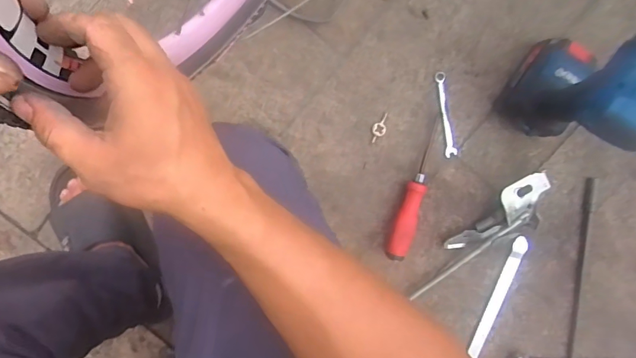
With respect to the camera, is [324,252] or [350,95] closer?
[324,252]

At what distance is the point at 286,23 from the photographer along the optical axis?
1.966 feet

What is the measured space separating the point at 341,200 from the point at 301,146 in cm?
9.4

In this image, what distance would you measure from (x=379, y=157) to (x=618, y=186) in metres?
0.314

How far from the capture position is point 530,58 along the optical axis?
0.580 m

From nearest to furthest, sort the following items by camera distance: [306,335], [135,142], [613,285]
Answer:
[135,142], [306,335], [613,285]

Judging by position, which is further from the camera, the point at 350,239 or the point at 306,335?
the point at 350,239

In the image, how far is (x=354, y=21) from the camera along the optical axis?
0.595 meters

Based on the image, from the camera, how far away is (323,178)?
0.635 m

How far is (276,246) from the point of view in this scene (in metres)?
0.267

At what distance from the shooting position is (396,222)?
2.026 ft

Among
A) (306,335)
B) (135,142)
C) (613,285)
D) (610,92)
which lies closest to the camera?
(135,142)

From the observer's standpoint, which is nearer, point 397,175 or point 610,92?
point 610,92

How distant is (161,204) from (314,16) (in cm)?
41.9

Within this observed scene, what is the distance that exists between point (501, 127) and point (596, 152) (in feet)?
0.413

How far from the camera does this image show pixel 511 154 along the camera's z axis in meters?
0.607

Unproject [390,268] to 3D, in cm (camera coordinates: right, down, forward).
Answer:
(10.4, 12.7, 64.9)

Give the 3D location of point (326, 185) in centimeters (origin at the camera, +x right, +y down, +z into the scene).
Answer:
(1.2, 1.0, 63.7)

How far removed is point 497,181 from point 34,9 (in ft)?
1.784

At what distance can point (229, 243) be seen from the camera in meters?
0.266

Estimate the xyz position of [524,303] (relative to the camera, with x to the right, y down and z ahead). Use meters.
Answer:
(0.294, 0.176, 0.645)

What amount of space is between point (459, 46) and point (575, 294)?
374mm

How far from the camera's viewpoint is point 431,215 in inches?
24.78
